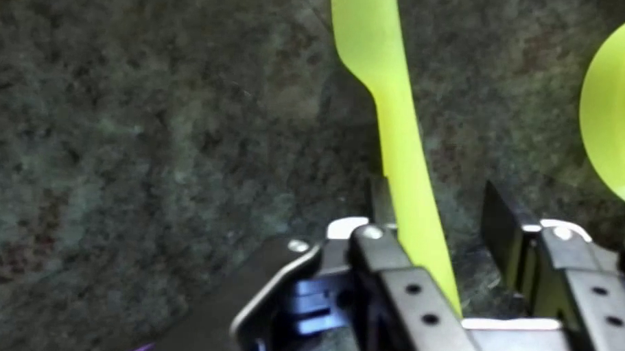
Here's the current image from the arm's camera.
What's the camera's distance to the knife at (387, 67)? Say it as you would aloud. Seven inches.
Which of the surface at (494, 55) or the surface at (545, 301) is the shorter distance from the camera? The surface at (545, 301).
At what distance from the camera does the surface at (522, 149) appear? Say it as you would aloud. Seven inches.
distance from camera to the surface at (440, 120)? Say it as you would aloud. Seven inches.
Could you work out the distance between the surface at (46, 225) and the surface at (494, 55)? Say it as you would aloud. Six inches.
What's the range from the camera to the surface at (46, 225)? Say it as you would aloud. Seven inches.
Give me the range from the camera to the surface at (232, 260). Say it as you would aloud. Seven inches.
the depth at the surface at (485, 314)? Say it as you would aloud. Seven inches.
